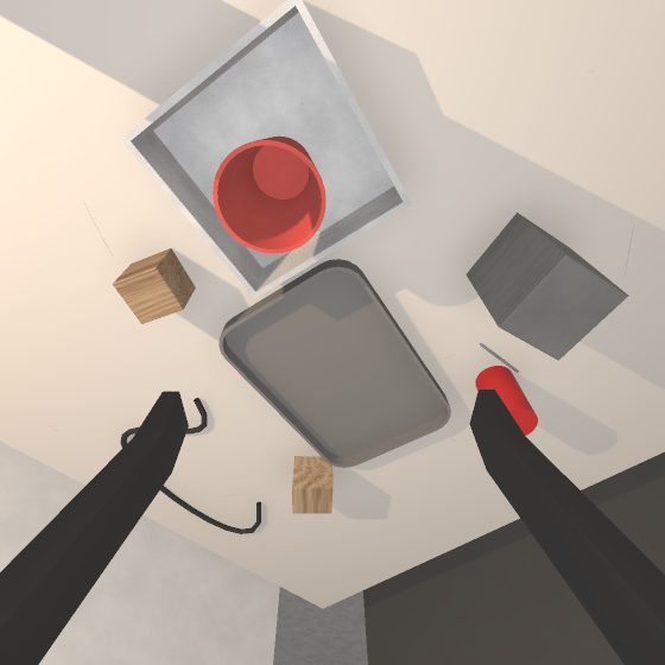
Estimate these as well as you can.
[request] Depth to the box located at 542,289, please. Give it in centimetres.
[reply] 31.5
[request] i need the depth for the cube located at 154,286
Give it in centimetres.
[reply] 36.8
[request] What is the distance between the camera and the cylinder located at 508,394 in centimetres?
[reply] 43.4
